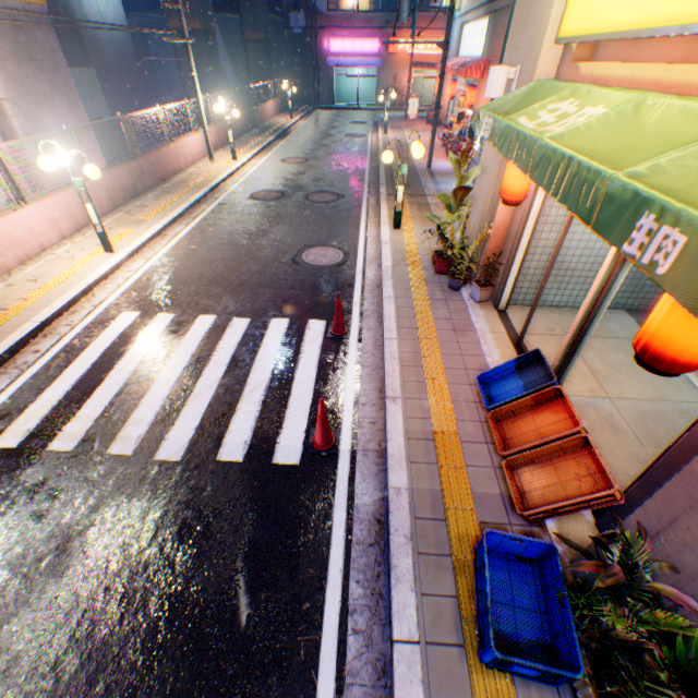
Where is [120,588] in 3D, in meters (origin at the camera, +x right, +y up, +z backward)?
(-2.21, -2.32, -3.38)

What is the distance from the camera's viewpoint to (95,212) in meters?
7.92

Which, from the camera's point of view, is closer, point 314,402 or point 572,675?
point 572,675

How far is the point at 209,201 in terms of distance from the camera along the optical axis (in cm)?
1234

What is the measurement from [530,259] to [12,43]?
13.9 metres

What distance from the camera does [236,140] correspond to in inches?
789

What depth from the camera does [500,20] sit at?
14977 mm

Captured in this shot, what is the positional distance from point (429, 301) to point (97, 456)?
5967 mm

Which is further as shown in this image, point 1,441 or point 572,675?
point 1,441

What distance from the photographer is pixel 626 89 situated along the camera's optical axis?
11.6 ft

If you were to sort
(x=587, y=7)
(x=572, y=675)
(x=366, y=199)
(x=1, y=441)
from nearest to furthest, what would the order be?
1. (x=572, y=675)
2. (x=587, y=7)
3. (x=1, y=441)
4. (x=366, y=199)

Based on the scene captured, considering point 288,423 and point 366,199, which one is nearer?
point 288,423

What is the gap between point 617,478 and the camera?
412 cm

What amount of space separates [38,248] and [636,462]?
12.2 m

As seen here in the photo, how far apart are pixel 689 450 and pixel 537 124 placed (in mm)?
3528

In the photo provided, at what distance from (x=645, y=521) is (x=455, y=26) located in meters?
29.5

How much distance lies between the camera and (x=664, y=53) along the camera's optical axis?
3406mm

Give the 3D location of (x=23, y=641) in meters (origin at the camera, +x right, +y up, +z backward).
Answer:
(-2.86, -2.57, -3.07)

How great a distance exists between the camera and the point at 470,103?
1602 cm

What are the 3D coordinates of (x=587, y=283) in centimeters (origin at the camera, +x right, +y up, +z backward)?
(449, 124, -658)

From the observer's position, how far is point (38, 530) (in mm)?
3781

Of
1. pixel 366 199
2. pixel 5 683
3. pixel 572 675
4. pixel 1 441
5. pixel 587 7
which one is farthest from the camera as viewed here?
pixel 366 199

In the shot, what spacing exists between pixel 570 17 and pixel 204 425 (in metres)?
7.08
